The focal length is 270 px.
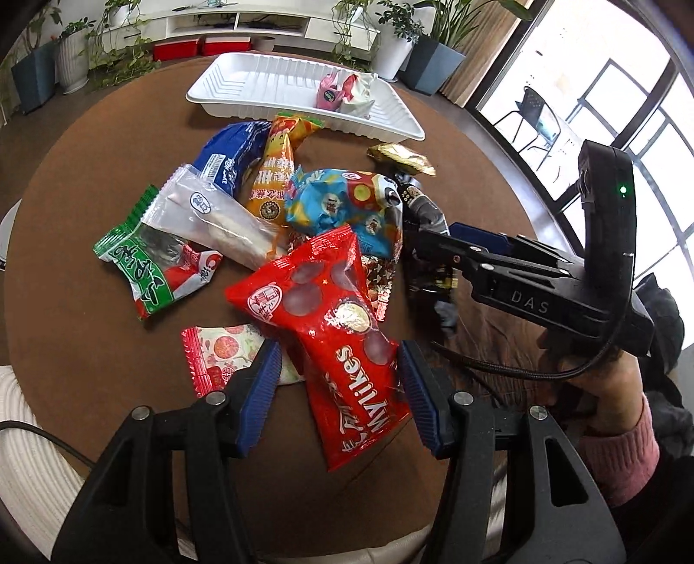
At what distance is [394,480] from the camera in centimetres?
12.1

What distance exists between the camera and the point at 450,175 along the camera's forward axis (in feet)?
0.979

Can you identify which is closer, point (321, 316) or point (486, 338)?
point (321, 316)

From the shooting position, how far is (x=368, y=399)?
0.342 feet

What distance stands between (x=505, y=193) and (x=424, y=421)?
0.401 m

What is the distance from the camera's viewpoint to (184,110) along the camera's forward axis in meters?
0.204

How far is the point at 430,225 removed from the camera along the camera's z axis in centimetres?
17.3

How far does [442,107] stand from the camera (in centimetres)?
176.1

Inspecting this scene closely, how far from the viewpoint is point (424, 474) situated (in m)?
0.127

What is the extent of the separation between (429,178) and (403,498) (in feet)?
0.969

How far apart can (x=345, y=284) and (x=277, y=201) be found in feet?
0.239

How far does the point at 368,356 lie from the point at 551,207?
247.1 centimetres

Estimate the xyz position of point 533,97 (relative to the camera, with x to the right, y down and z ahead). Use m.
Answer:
(1.723, -1.615, 1.480)

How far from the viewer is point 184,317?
0.126m

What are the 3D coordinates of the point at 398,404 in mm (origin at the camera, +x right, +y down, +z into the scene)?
(26, 55, 107)

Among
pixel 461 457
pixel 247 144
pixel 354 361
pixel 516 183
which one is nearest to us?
pixel 461 457

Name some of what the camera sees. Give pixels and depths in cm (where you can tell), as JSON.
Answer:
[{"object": "green-and-red packet", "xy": [152, 260], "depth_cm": 11.9}, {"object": "clear sleeve", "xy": [217, 221]}, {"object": "white ribbed plastic tray", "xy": [260, 83], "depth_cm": 26.9}, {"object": "orange packet", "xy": [278, 174], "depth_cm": 15.8}, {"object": "glossy red packet", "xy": [330, 330], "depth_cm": 10.7}, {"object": "crinkled light-blue panda packet", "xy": [343, 204], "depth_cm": 13.9}]

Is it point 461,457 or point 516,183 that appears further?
point 516,183
